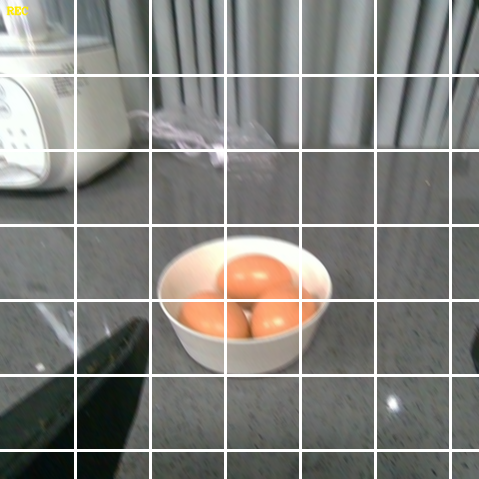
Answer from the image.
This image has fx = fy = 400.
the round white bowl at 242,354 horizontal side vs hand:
Left.
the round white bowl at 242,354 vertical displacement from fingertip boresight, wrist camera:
Down by 10.6 cm.
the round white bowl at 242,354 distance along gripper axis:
9.7 cm.
